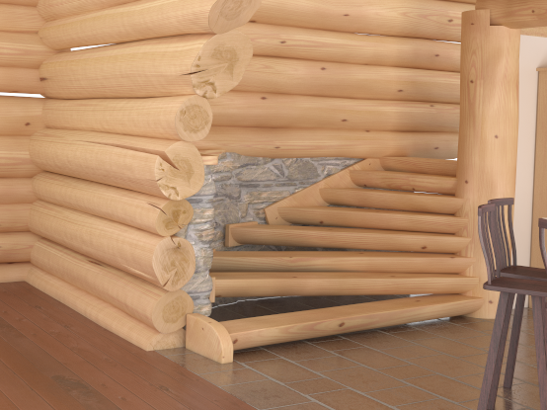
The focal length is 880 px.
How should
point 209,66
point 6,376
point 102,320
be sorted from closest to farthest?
point 6,376 → point 209,66 → point 102,320

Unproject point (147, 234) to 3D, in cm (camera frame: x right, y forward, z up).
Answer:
(-100, 693, -23)

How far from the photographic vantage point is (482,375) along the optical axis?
656 centimetres

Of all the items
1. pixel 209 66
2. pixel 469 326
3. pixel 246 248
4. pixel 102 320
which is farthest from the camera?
pixel 246 248

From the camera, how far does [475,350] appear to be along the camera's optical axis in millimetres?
7285

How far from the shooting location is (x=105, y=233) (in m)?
7.53

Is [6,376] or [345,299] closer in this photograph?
[6,376]

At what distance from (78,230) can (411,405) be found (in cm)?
365

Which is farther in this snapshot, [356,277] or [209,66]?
[356,277]

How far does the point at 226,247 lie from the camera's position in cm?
852

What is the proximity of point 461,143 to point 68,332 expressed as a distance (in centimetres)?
408

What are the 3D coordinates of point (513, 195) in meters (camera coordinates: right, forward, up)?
(2.29, 8.51, 0.10)

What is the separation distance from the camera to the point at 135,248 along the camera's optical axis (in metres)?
6.93

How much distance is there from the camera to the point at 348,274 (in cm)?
810

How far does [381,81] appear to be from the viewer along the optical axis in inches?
366

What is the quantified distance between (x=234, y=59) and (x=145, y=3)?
101 centimetres

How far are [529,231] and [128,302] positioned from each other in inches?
166

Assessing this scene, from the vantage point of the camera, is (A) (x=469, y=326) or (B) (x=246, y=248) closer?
(A) (x=469, y=326)

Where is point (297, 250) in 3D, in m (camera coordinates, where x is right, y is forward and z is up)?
(0.24, 9.05, -0.46)

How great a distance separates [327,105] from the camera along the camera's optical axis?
894 centimetres

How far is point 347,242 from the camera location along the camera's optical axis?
27.8 feet

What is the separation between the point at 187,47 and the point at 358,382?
2.71m

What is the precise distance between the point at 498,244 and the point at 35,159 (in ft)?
16.5
